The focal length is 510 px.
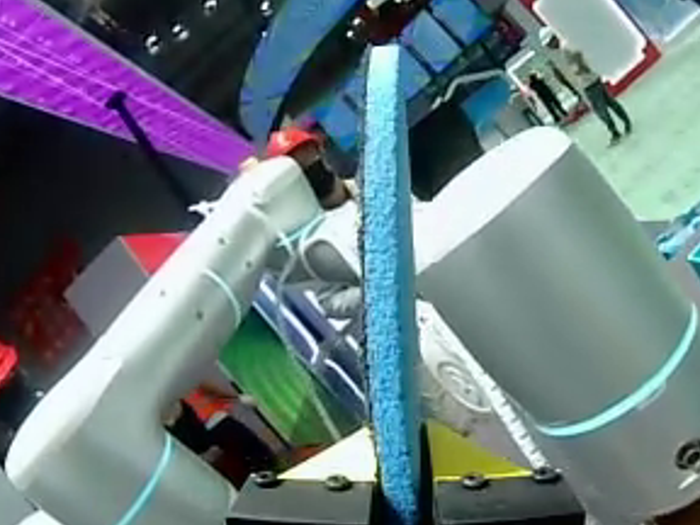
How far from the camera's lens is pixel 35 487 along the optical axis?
30.9cm

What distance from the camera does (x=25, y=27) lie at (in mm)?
5091

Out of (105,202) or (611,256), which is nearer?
(611,256)

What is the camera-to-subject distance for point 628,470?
7.66 inches

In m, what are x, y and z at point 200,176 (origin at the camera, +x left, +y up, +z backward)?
(2.558, 1.438, -8.423)

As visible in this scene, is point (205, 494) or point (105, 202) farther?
point (105, 202)

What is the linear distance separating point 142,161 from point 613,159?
7085mm

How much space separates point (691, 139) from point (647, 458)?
4573 millimetres

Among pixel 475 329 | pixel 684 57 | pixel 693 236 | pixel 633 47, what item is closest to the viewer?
pixel 475 329

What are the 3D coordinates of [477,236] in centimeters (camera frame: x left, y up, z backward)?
(-4.7, 0.9, -18.7)

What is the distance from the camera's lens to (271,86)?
819.9 centimetres

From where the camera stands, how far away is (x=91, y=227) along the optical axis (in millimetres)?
7111

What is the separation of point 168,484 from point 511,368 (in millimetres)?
282

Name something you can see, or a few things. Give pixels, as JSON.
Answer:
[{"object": "insole", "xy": [397, 312]}]

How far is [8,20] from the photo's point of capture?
4784 millimetres

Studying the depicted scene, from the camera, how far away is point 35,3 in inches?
192.10

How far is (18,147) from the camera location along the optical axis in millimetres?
6876

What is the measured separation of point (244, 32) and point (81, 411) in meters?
8.982
